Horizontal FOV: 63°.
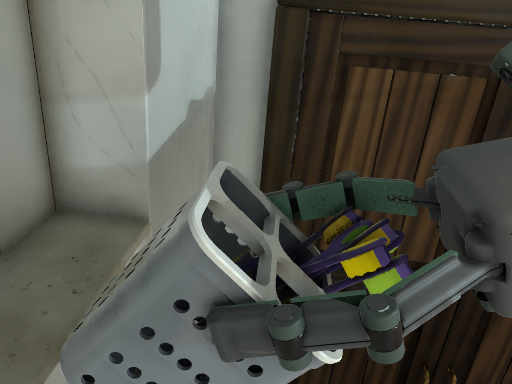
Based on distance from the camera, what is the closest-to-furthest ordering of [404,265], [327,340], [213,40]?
[327,340] < [404,265] < [213,40]

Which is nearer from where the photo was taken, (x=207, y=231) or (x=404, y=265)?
(x=404, y=265)

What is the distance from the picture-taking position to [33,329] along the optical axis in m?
0.31

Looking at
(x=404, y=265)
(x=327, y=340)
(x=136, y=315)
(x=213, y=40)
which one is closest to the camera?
(x=327, y=340)

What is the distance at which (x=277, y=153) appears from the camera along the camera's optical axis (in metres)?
0.78

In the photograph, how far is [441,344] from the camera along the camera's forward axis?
0.94 m

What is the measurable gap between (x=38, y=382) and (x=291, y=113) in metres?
0.58

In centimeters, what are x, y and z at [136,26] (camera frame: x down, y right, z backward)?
(-15.4, -11.2, -38.7)

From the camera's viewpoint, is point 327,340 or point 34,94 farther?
point 34,94

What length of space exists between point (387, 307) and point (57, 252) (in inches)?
13.25

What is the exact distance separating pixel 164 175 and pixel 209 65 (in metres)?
0.28

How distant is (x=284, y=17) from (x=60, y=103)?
40.8 centimetres

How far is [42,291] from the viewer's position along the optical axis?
0.35 metres

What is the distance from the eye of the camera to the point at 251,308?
7.49 inches

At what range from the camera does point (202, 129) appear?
0.71m

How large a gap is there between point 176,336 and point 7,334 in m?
0.17

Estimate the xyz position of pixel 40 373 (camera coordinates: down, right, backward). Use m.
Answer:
(0.120, -0.143, -0.275)

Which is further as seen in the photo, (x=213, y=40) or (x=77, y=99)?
(x=213, y=40)

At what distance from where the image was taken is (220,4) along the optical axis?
72.3 centimetres

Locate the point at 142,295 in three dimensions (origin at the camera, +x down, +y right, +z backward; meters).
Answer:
(0.052, -0.057, -0.209)

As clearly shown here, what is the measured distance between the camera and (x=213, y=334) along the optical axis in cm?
19.1

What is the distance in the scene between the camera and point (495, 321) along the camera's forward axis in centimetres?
90.5

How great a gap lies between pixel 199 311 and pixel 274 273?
0.04 metres
